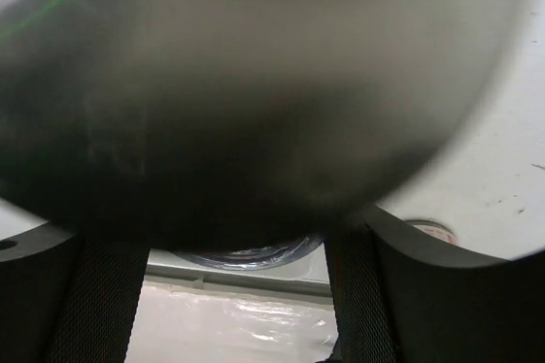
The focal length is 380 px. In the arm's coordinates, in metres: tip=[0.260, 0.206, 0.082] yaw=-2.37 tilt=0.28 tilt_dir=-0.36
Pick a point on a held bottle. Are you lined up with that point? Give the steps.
Held bottle: at (236, 91)
Spot straight below the gripper: (259, 94)
Offset right in the picture ≈ -0.012 m
Offset up in the picture ≈ 0.001 m
Picture right, in the arm's axes = (cos(yaw), sin(yaw)) = (cos(-2.37), sin(-2.37)) = (-0.717, -0.697)
Picture up, in the arm's axes = (-sin(yaw), cos(yaw)) = (0.697, -0.717)
Move = offset right × picture right + offset up × picture up = -0.012 × (-0.717, -0.697) + 0.001 × (0.697, -0.717) = (0.009, 0.008) m
Goal = tip + move = (0.260, 0.206) + (0.009, 0.008) = (0.269, 0.214) m
Distance to move = √(0.009² + 0.008²) = 0.012 m
Lined up (within 0.02 m)? 0.012 < 0.02, so yes
